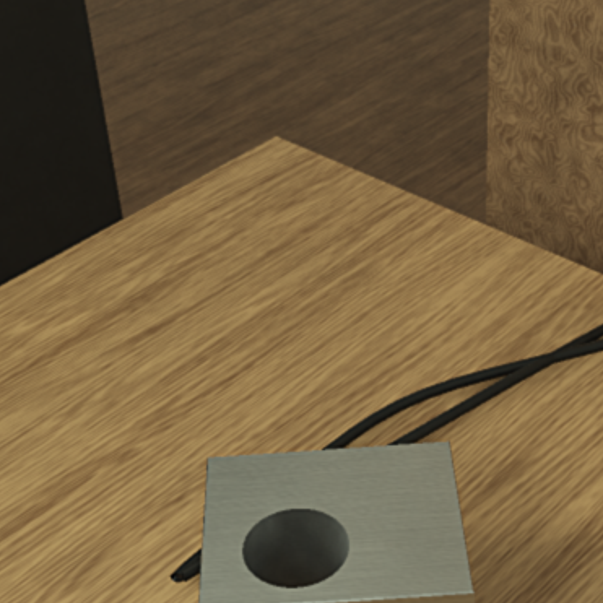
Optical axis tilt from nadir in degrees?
54°
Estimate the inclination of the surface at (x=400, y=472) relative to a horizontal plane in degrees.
0°
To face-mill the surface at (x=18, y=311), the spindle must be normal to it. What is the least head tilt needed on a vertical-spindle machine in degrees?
0°
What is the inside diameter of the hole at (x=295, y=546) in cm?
3.7 centimetres
